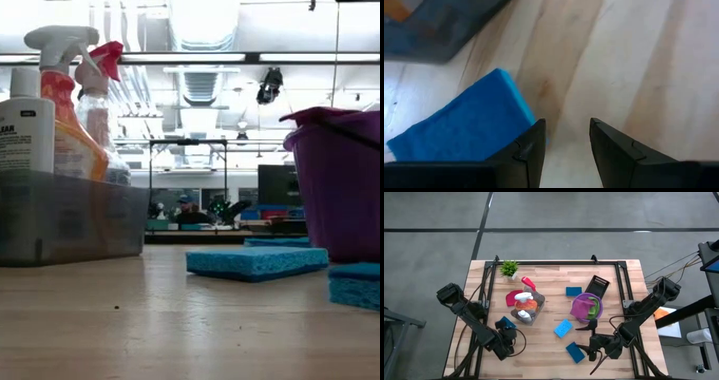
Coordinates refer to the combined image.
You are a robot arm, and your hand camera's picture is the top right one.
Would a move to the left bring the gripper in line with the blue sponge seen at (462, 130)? yes
